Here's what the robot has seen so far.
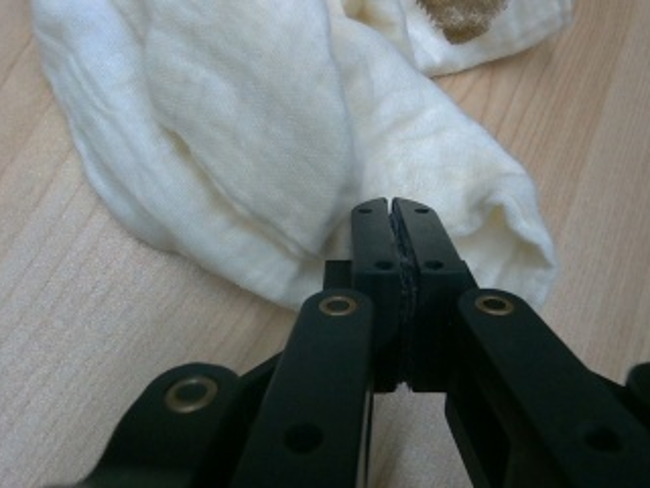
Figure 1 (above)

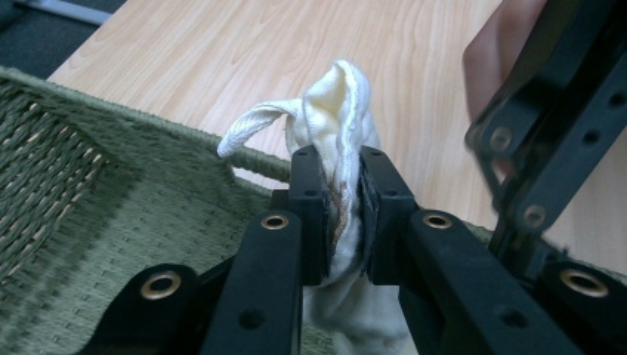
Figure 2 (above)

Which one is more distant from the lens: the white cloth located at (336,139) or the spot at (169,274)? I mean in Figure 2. The white cloth located at (336,139)
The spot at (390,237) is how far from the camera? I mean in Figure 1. 8.2 centimeters
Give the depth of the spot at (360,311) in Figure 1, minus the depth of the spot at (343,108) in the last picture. -4.1 centimeters
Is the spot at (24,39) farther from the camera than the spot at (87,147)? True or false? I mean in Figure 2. True
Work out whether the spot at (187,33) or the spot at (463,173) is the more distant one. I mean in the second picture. The spot at (187,33)
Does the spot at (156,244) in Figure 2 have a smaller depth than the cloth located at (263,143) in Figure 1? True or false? False
